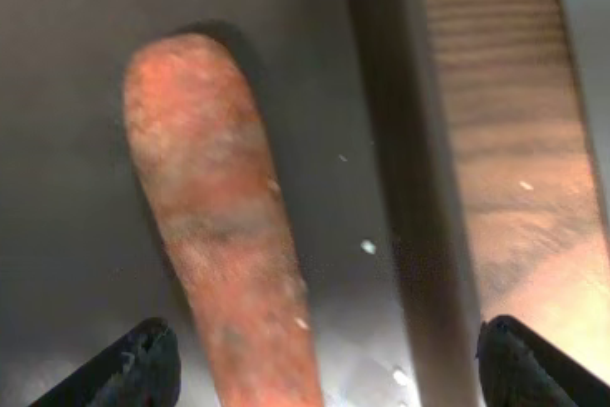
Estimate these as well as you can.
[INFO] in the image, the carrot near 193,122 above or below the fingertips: above
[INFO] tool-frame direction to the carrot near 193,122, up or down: up
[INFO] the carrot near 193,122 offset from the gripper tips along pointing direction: 3 cm
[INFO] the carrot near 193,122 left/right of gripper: left
